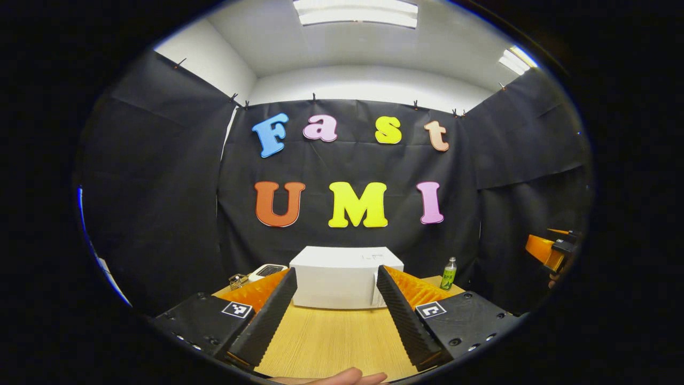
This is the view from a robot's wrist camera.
Q1. From where this photo was taken, how far away is the square black-and-white marker at (431, 309)?
A1. 6.2 cm

Q2. Has point (290, 197) got more than 38 cm of space between it and the camera? Return a boolean.
A2. true

Q3. Which of these two is further from the camera: point (340, 133), point (374, 85)?
A3. point (374, 85)

